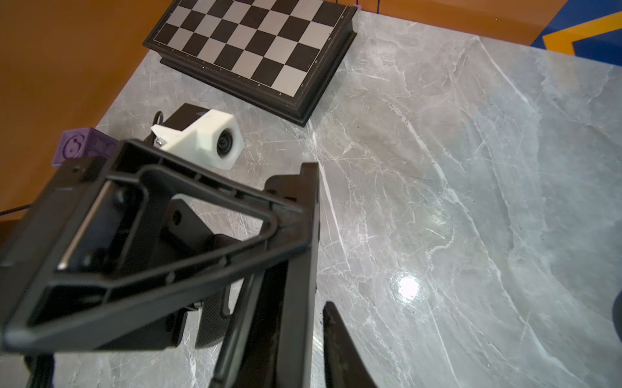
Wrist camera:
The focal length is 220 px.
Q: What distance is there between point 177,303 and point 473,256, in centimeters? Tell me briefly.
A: It's about 26.1 cm.
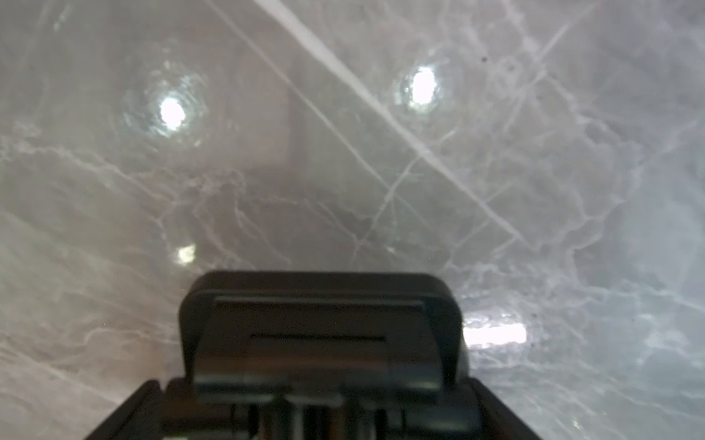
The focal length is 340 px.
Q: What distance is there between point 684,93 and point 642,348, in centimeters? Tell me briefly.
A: It's about 6.1 cm.
